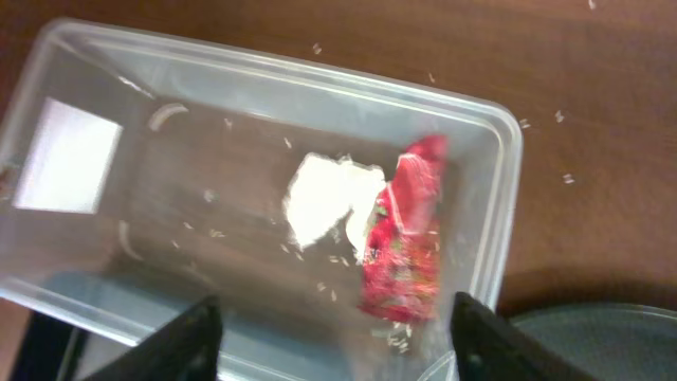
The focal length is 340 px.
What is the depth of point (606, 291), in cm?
26.1
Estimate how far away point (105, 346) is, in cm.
31.9
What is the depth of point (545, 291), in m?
0.267
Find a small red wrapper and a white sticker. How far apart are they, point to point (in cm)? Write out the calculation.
Small red wrapper: pixel (407, 249), depth ≈ 28.4 cm
White sticker: pixel (69, 167), depth ≈ 26.5 cm
Gap across the image ≈ 27.5 cm
Depth gap = 28.4 − 26.5 = 1.9 cm
Distance = √(gap across the image² + depth gap²) = √(27.5² + 1.9²) = 27.6 cm
